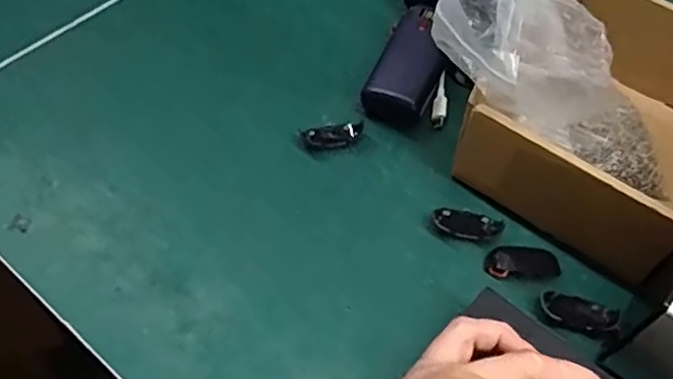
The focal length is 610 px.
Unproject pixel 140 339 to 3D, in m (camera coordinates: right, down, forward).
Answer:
(-0.105, 0.080, 0.323)

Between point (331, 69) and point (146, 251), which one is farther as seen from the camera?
point (331, 69)

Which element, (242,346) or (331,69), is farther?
(331,69)

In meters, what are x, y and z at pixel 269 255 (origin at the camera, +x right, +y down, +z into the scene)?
(-0.039, 0.039, 0.358)

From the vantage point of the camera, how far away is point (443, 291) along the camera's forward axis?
35.2 centimetres

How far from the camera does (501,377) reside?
0.25 m

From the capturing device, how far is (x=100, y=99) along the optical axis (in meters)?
0.42

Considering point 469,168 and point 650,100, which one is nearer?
point 469,168

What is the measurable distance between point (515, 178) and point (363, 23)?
0.646 ft

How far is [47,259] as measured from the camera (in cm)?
35.6

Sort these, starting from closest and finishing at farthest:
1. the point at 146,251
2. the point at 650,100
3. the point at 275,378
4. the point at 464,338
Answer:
1. the point at 464,338
2. the point at 275,378
3. the point at 146,251
4. the point at 650,100

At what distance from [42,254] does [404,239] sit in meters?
0.22

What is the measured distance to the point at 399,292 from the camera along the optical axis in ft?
1.15

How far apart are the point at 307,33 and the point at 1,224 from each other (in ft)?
0.85

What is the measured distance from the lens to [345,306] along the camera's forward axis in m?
0.34

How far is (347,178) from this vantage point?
39.1cm

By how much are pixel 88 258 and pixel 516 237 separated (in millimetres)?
256

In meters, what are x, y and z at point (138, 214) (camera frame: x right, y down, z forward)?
(-0.121, 0.015, 0.371)

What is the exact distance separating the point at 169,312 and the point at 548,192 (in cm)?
22.8

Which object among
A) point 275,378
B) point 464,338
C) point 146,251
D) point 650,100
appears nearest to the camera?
point 464,338

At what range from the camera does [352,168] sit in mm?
397

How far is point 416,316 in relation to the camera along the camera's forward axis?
0.34 metres

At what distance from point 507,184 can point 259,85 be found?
19.0 cm
